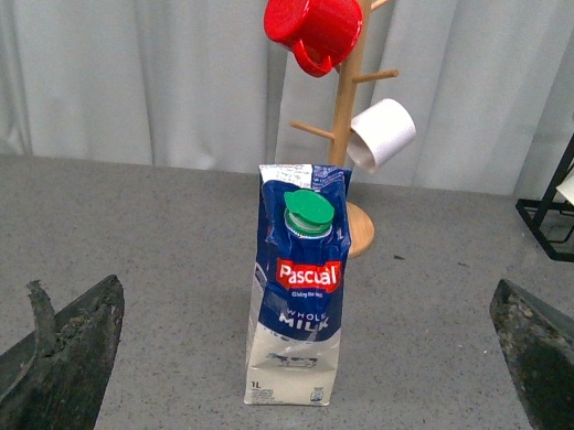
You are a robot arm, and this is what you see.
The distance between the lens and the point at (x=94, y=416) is 3 in.
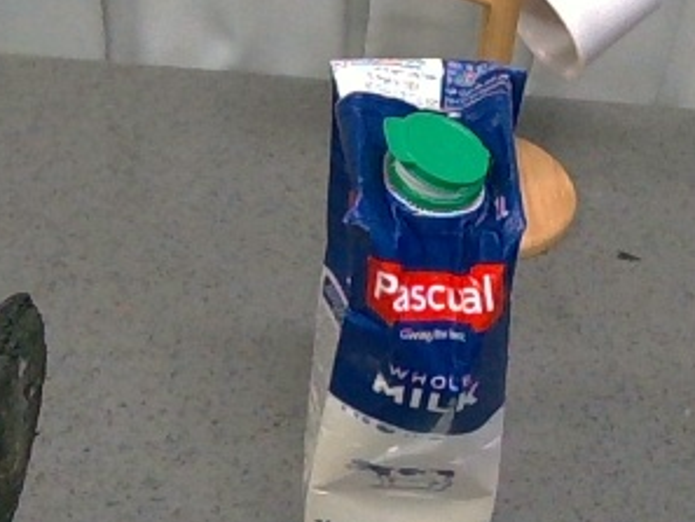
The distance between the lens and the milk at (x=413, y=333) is 11 in.
